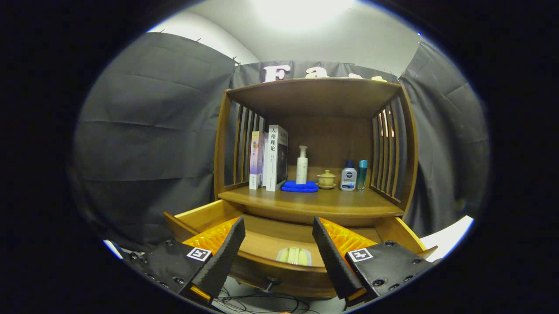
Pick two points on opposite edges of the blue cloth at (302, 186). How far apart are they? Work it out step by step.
Physical span ≈ 13.1 cm
Endpoints: (282, 186), (318, 187)
Span in pixels = √((318 − 282)² + (187 − 186)²) = 36 px
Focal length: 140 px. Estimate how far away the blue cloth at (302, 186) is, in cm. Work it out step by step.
Depth = focal length × physical span ÷ span in pixels = 140 × 13.1 ÷ 36 = 50.9 cm
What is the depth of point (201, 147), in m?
0.90
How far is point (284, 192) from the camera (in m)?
0.49
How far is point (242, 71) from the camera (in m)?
1.17
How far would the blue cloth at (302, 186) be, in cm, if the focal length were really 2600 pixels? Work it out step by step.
Depth = focal length × physical span ÷ span in pixels = 2600 × 13.1 ÷ 36 = 946.1 cm
